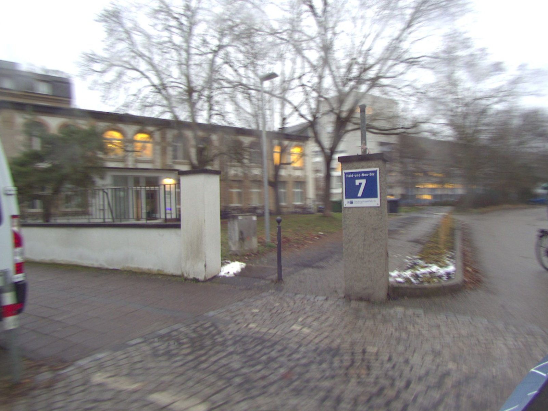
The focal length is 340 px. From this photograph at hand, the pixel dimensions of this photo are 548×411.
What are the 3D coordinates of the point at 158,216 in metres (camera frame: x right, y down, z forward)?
(-2.35, 0.23, 6.86)

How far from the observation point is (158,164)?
26.4 m

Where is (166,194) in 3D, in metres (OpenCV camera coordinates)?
(-2.13, -0.21, 6.72)

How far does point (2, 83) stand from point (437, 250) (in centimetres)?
823

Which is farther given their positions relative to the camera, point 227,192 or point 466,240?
point 227,192

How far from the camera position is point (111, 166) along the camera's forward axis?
22.4 m

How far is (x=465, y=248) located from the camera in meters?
8.12

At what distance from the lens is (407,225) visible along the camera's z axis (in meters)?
14.5

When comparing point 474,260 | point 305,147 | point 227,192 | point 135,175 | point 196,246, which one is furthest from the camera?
point 305,147

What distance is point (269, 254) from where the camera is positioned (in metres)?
8.03

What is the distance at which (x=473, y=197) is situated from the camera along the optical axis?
91.6 feet

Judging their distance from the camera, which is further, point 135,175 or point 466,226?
point 135,175

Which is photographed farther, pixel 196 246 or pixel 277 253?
pixel 277 253

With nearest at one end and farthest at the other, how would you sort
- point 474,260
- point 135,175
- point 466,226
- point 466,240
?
point 474,260 < point 466,240 < point 466,226 < point 135,175

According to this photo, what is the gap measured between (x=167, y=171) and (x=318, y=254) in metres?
19.1

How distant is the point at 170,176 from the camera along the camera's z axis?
81.5 feet

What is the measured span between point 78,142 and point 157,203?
43.4ft

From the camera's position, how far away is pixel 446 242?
29.9ft

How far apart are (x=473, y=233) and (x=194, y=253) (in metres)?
10.7

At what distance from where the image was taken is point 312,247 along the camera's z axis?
9.20m

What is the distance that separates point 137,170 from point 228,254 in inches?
711

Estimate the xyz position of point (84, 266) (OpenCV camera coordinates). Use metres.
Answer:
(-4.34, 1.34, 7.72)

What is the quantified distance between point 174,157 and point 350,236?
2927 centimetres
